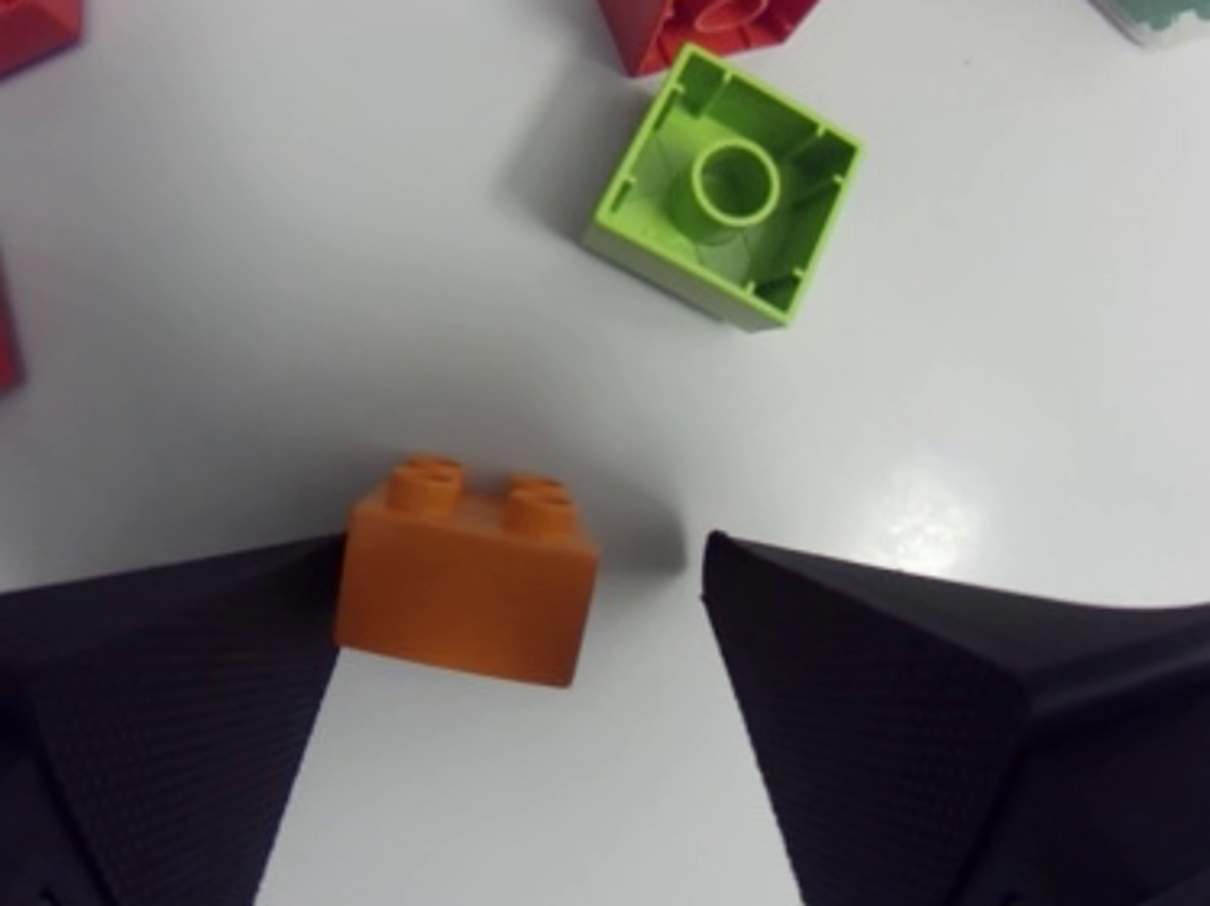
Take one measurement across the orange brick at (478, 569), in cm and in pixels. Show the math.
Actual span ≈ 3.1 cm
Edges: (347, 546), (589, 590)
Span in the image = √((589 − 347)² + (590 − 546)²) = 246 px
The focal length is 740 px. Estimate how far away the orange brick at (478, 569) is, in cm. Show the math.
Depth = focal length × actual span ÷ span in the image = 740 × 3.1 ÷ 246 = 9.3 cm
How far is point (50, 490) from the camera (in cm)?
11.6
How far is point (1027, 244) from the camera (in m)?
0.125
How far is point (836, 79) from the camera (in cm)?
12.4
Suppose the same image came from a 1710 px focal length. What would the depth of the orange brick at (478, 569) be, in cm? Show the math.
Depth = focal length × actual span ÷ span in the image = 1710 × 3.1 ÷ 246 = 21.5 cm
